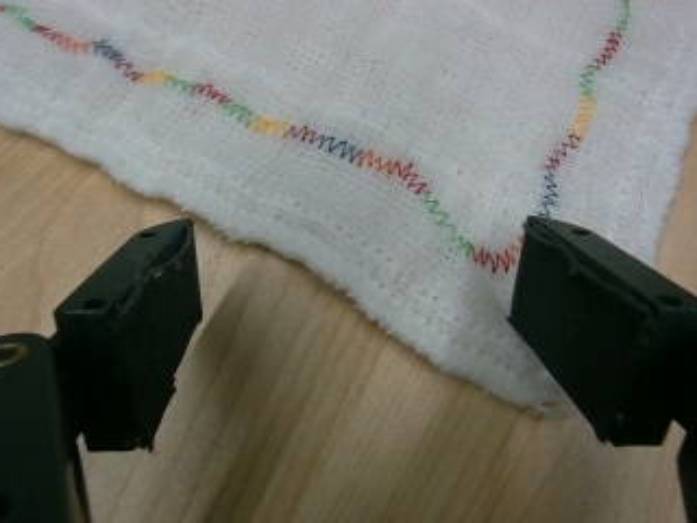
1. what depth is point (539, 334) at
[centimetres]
9 cm
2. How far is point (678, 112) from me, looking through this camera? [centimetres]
13 cm
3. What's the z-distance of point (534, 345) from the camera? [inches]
4 in
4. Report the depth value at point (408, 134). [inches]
5 in
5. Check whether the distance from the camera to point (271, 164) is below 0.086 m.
Nope
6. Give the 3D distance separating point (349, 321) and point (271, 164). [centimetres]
5 cm
